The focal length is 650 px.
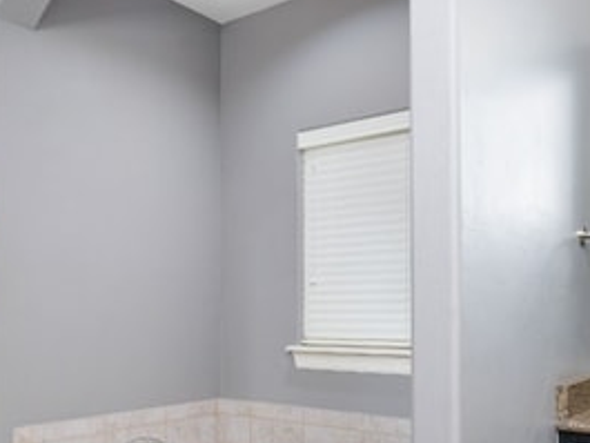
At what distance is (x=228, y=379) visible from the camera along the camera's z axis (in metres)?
3.34

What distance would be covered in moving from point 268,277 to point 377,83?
105 centimetres

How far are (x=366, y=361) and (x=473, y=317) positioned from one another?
1.51m

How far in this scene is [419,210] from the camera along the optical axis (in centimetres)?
139

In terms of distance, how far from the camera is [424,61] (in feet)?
4.67

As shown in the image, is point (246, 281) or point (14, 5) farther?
point (246, 281)

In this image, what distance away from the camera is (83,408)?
2724 millimetres

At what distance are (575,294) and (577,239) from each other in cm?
18

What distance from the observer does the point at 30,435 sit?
2.52m

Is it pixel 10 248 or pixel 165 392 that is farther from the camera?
pixel 165 392

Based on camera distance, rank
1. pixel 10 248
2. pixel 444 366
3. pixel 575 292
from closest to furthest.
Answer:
pixel 444 366, pixel 575 292, pixel 10 248

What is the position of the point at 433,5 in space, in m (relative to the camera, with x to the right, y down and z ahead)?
(0.29, -0.44, 1.42)

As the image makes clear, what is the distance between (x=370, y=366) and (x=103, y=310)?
1.19 m

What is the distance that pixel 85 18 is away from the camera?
2.97 metres

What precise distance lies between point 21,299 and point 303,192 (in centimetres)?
132

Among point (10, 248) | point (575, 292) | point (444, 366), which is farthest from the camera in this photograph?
point (10, 248)

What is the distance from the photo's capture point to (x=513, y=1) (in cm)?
164

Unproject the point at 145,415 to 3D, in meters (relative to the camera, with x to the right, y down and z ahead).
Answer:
(-0.68, 0.89, 2.95)

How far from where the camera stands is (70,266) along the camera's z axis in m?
2.76

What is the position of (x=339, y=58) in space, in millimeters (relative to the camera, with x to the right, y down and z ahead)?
(211, -724, 3084)

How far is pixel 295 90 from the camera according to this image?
323 centimetres

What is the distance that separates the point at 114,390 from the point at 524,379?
1886mm
